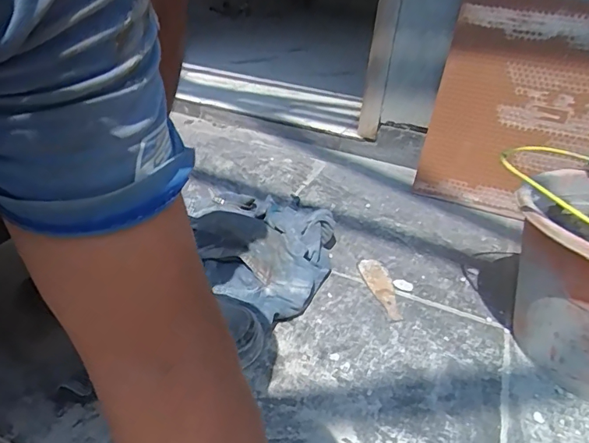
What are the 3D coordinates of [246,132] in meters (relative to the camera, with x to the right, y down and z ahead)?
(-0.124, -0.229, 1.175)

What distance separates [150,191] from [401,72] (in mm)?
946

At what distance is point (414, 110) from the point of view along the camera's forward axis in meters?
1.019

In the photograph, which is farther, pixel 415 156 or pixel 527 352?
pixel 415 156

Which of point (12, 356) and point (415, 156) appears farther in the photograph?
point (415, 156)

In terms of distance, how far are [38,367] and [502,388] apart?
516mm

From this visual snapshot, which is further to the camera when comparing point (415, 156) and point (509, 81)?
point (415, 156)

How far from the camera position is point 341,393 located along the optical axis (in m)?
0.497

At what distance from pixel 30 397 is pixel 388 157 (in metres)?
0.832

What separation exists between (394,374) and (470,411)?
0.286 ft

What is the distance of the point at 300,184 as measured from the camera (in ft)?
3.084

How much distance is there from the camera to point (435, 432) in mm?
465

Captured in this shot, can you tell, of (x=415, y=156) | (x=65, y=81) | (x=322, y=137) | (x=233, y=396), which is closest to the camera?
(x=65, y=81)

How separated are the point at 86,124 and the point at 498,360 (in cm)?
54.3

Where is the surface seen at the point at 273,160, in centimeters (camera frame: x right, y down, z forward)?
(-4.7, -13.8, 102.5)

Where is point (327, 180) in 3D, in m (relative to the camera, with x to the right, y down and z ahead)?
(0.070, -0.087, 0.965)

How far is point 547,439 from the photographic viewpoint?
0.469 m

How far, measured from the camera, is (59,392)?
1.500 feet

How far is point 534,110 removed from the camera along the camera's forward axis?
2.721 feet

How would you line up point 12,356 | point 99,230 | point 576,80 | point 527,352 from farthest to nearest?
point 576,80 > point 527,352 > point 12,356 > point 99,230

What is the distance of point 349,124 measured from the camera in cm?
115.8

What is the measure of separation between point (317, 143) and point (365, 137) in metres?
0.123

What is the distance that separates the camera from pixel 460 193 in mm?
902
